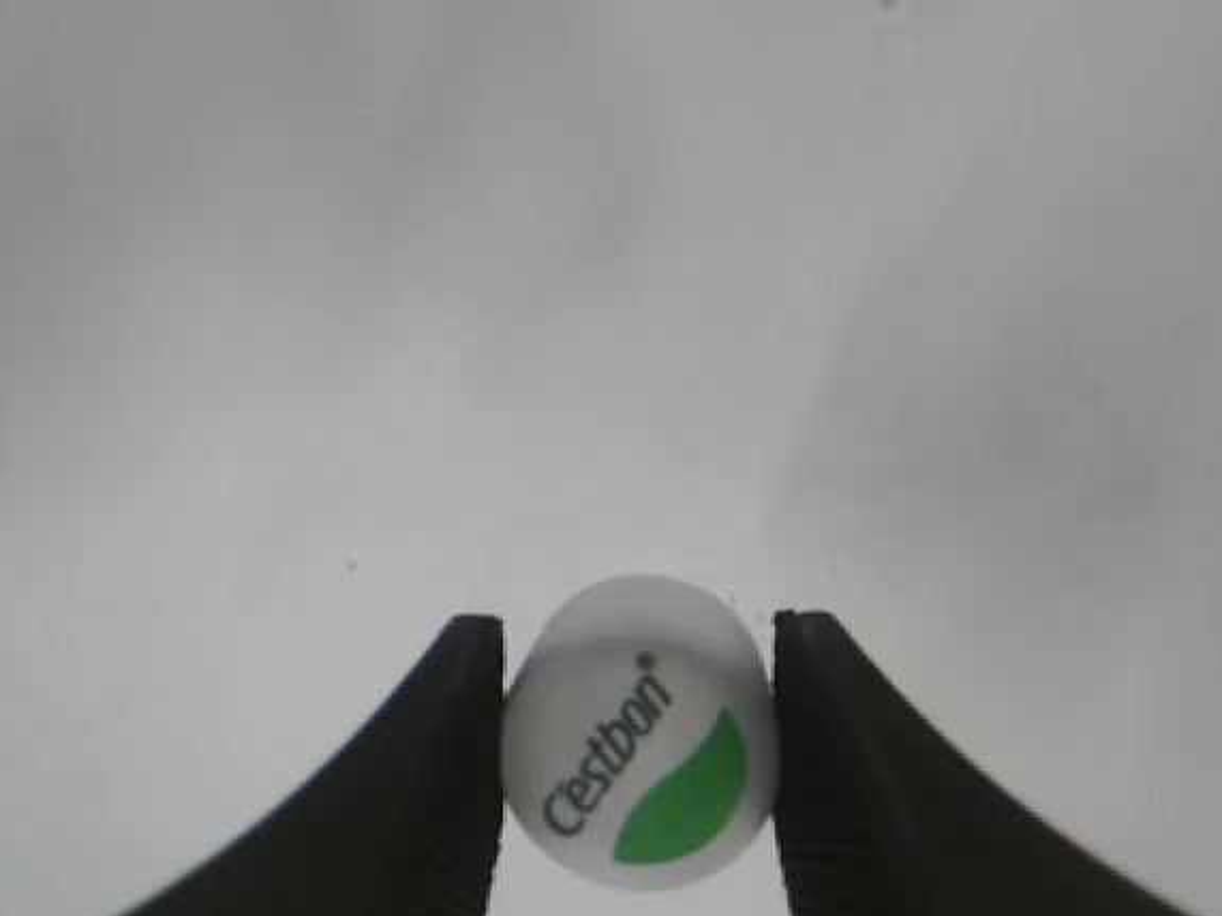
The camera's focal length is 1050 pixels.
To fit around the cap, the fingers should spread 2.8 centimeters.
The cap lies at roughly 10.6 centimeters from the camera.
